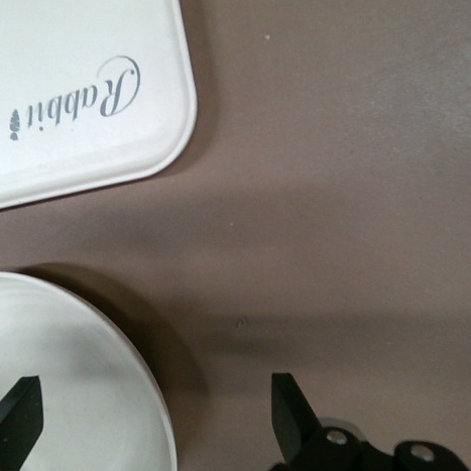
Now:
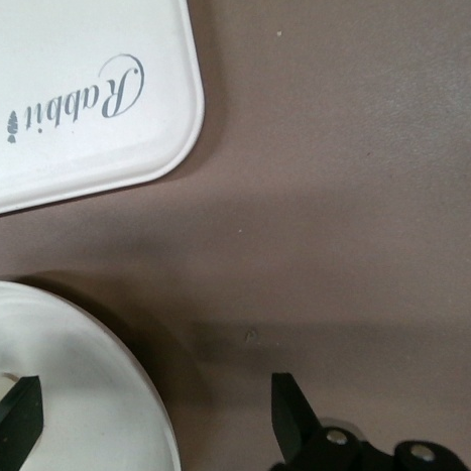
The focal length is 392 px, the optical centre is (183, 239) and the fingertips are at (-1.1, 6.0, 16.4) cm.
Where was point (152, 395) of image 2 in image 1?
[150, 382]
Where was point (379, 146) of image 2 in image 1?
[362, 144]
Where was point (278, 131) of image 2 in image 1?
[267, 130]
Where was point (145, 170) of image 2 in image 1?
[141, 167]
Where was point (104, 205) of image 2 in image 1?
[103, 199]
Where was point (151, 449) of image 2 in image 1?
[148, 431]
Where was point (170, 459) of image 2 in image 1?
[166, 442]
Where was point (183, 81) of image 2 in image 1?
[177, 81]
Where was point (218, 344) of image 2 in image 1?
[214, 333]
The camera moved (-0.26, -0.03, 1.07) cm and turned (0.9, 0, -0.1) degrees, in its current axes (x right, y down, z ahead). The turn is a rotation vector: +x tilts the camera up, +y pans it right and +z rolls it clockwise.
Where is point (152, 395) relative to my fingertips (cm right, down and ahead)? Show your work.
Same point in image 1: (150, 382)
Lens distortion: small
With the camera's turn undone = (150, 382) rotated by (-0.9, 0, 0.1) degrees = (150, 389)
Disparity in y = 389 - 395 = -6 px, too small to triangulate
Estimated depth: about 19.1 cm
Right of the camera = (x - centre x) * depth / focal length = (152 - 183) * 19.1 / 392 = -1.5 cm
Down from the camera = (y - centre y) * depth / focal length = (395 - 239) * 19.1 / 392 = 7.6 cm
Offset = (right, down, depth) - fingertips = (-1.5, 7.6, 19.1) - (-1.1, 6.0, 16.4) = (-0.4, 1.6, 2.7) cm
Is that point where the fingertips would close? no
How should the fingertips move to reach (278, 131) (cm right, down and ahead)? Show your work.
Same point in image 1: (267, 130)
Lens distortion: small
With the camera's turn undone = (267, 130) rotated by (-0.9, 0, 0.1) degrees = (267, 137)
Disparity in x = 267 - 278 = -11 px
Pixels from centre = 267 - 183 = 84 px
Depth = (focal length * move right - pixels from centre * move ahead) / disparity = (392 * (-0.26) - 84 * 1.07) / (-11) = (-101.92 - 89.88) / (-11) = -191.8 / (-11) = 17.4 cm
Right of the camera = (x - centre x) * depth / focal length = (278 - 183) * 17.4 / 392 = 4.2 cm
Down from the camera = (y - centre y) * depth / focal length = (131 - 239) * 17.4 / 392 = -4.8 cm
Offset = (right, down, depth) - fingertips = (4.2, -4.8, 17.4) - (-1.1, 6.0, 16.4) = (5.3, -10.8, 1.0) cm
Is that point where the fingertips would close? no
